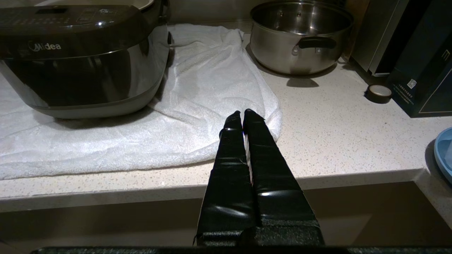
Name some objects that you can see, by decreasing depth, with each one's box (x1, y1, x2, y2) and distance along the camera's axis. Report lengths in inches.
1. white towel: [0, 24, 281, 179]; 22.1 in
2. stainless steel pot: [250, 0, 353, 75]; 19.2 in
3. black box: [387, 0, 452, 117]; 17.6 in
4. blue plate: [434, 127, 452, 184]; 15.5 in
5. black rice cooker: [0, 0, 170, 118]; 13.1 in

